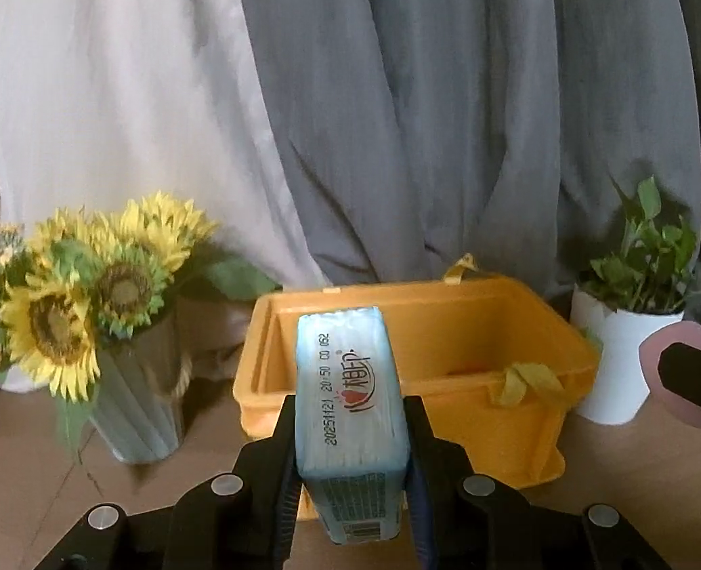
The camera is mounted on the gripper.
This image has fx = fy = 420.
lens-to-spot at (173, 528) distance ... 6 centimetres
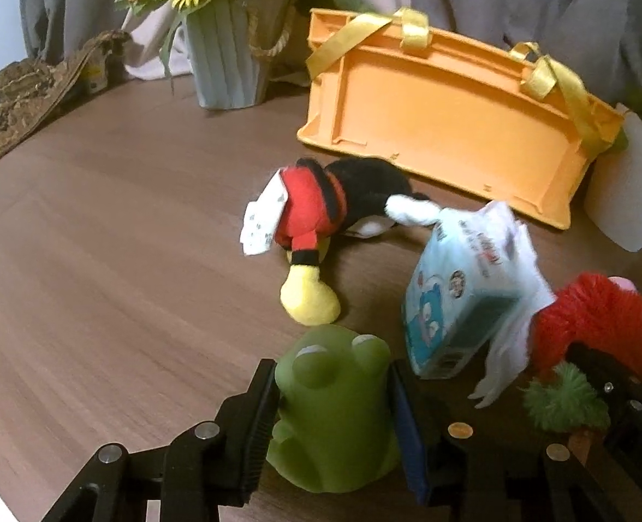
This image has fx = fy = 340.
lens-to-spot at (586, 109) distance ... 18 centimetres
